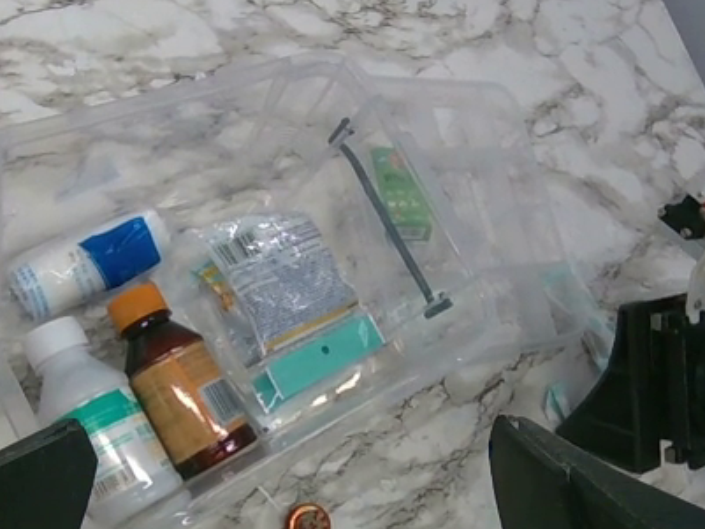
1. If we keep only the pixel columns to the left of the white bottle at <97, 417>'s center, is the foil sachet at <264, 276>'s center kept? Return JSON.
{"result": "no"}
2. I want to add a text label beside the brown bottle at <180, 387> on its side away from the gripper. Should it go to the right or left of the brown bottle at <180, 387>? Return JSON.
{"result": "left"}
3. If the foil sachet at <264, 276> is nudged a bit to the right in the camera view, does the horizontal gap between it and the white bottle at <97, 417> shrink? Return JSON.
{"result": "no"}
